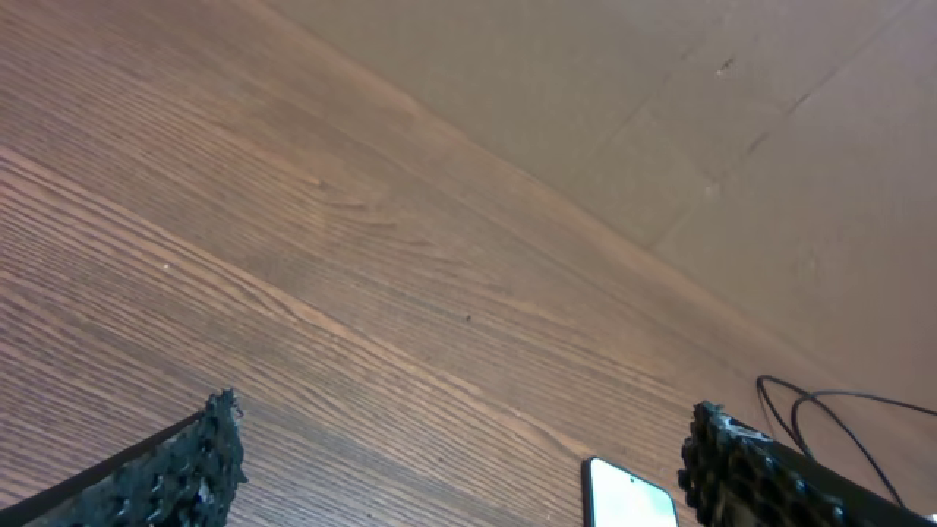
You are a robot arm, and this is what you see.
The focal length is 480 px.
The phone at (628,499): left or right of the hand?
right
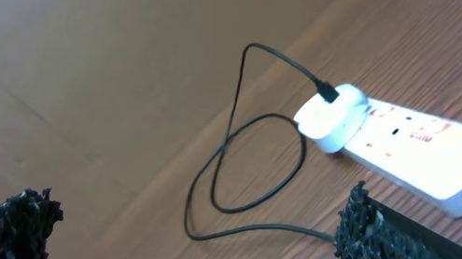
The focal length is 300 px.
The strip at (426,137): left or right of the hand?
right
